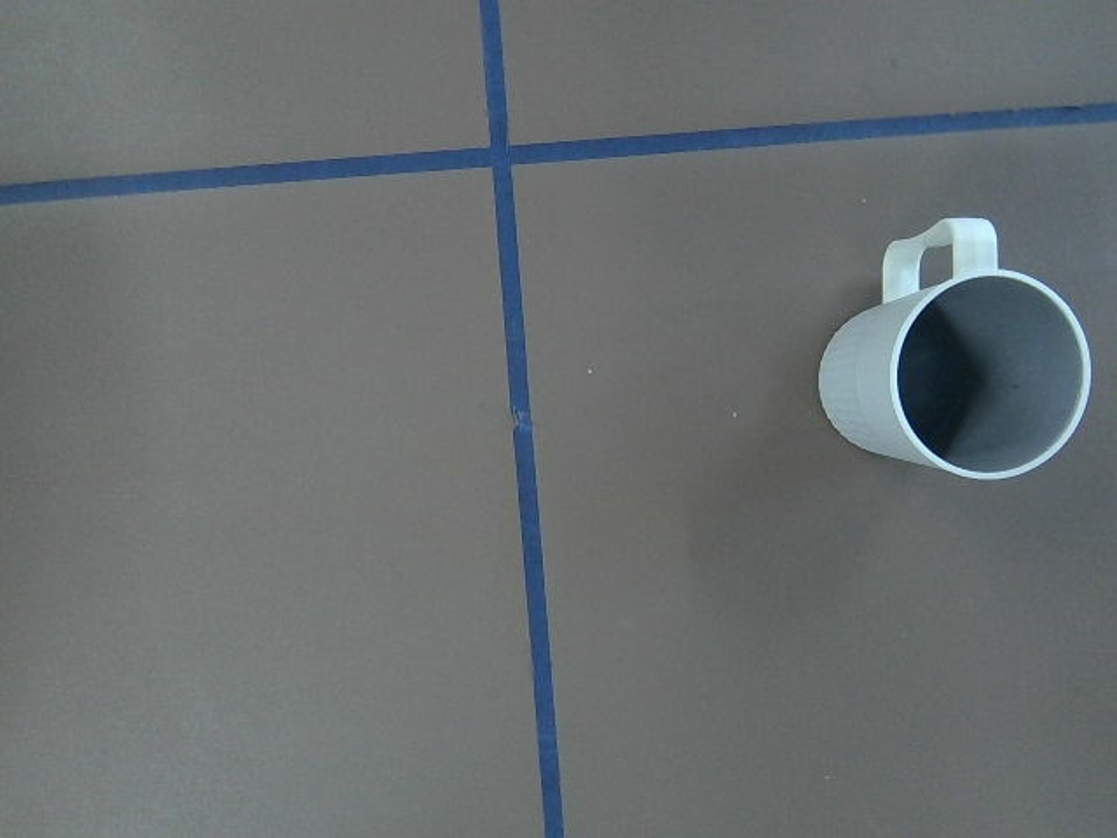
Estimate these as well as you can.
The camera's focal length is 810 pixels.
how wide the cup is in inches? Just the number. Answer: 3.6
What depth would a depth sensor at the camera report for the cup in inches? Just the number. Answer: 16.1
